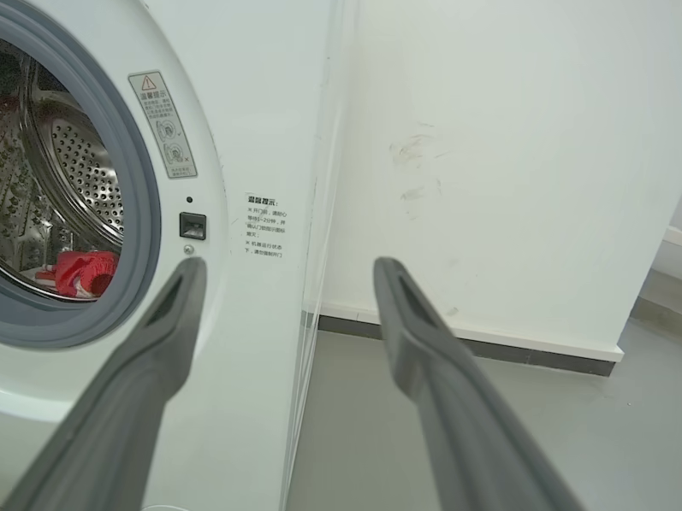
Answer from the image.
foreground pick, the spot at (38, 288) vs the spot at (133, 443) = The spot at (133, 443)
3D distance between the spot at (50, 414) and the spot at (380, 96) = 75.1 cm
distance the spot at (38, 288) to the spot at (189, 177) = 31.9 cm
the spot at (189, 177) observed depth = 31.5 cm
camera depth of the spot at (50, 414) = 41.6 cm
